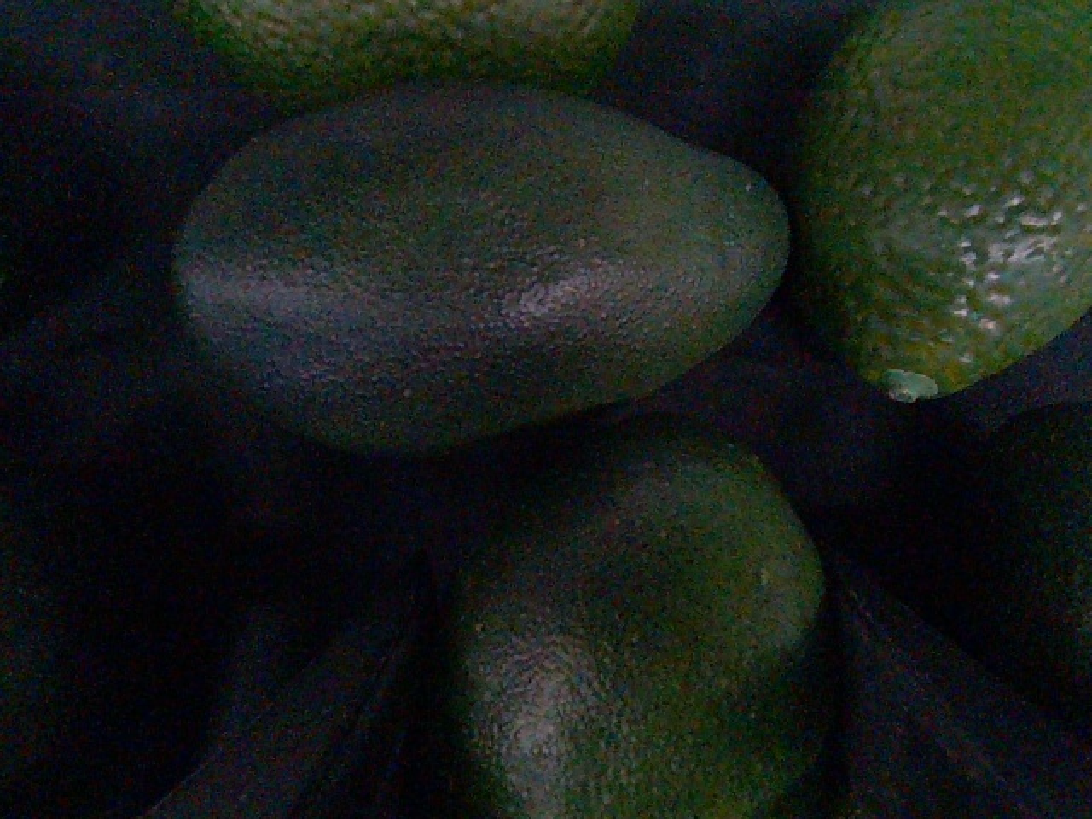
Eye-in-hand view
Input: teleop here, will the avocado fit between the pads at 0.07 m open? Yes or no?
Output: yes
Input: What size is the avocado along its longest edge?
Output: 0.084 m
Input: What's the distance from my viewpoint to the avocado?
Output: 0.081 m
